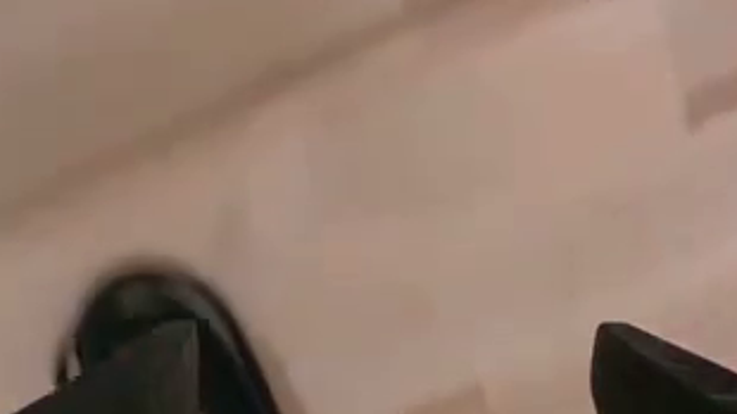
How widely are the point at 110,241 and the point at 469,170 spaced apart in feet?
0.36

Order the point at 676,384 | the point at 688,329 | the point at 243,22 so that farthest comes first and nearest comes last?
the point at 688,329, the point at 243,22, the point at 676,384

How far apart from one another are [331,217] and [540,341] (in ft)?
0.30

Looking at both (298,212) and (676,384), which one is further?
(298,212)

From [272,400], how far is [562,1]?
151mm

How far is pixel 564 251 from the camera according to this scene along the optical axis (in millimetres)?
264

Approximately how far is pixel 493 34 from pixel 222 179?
9.1 cm

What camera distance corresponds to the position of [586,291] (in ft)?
0.89

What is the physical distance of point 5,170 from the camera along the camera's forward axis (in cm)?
20.1

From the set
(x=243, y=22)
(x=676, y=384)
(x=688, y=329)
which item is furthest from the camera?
(x=688, y=329)

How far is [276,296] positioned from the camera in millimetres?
237

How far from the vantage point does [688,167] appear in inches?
10.59

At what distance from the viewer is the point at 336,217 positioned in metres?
0.23

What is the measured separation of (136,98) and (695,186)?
0.19 meters

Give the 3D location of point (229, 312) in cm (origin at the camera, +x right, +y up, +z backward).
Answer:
(-4.2, -3.2, -23.1)

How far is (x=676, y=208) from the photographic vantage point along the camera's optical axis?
0.27 m

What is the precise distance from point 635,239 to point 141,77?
174 mm

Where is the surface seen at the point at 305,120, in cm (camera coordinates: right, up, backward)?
(-1.8, 2.5, -22.2)

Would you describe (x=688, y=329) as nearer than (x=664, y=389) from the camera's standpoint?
No

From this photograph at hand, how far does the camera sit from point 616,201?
0.26 meters

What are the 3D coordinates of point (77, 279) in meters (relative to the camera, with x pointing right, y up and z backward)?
(-0.084, -0.021, -0.216)

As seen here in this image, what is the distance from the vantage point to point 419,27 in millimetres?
224

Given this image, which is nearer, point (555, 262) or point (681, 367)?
point (681, 367)
